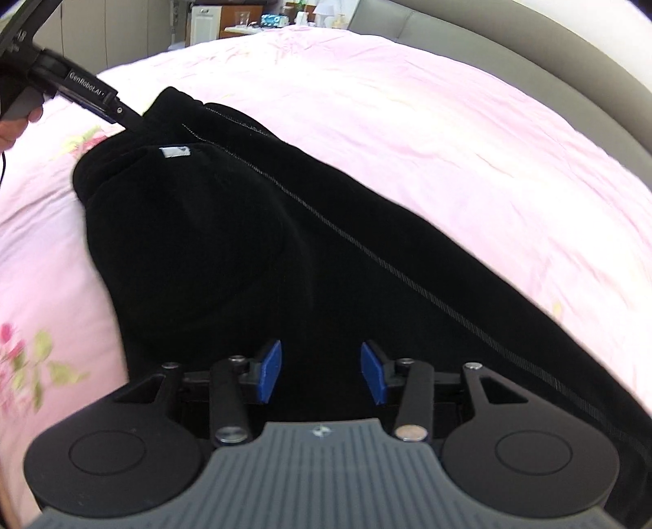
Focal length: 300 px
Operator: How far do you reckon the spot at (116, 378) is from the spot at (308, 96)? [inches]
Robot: ~19.1 inches.
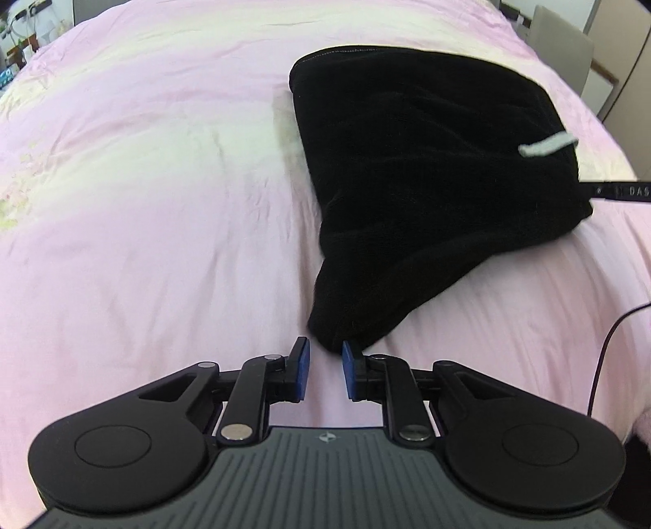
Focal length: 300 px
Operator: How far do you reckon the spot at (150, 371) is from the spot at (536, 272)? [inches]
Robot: ~11.7 inches.
